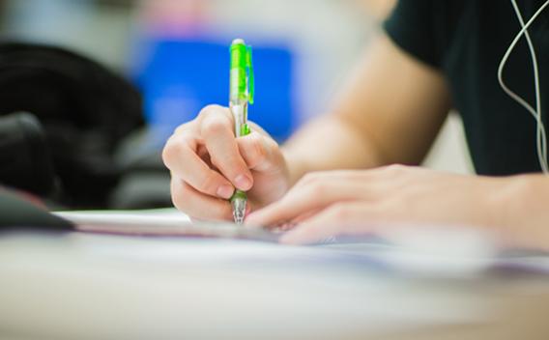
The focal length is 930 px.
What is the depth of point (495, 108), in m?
0.825
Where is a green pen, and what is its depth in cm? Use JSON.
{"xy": [241, 108], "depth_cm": 68.8}
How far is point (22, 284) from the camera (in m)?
0.450
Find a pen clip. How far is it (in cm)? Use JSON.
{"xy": [249, 75], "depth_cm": 69.2}
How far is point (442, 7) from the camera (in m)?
0.881
